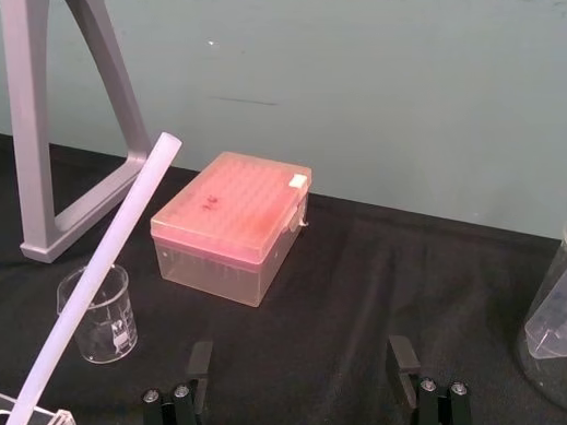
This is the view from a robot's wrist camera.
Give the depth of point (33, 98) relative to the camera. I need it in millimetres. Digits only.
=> 280
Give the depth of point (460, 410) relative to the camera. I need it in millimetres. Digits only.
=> 144
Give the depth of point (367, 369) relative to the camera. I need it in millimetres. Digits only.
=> 265
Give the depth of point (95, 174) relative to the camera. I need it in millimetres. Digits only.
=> 444
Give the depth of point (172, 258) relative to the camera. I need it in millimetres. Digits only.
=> 301
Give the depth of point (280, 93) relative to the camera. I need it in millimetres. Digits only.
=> 670
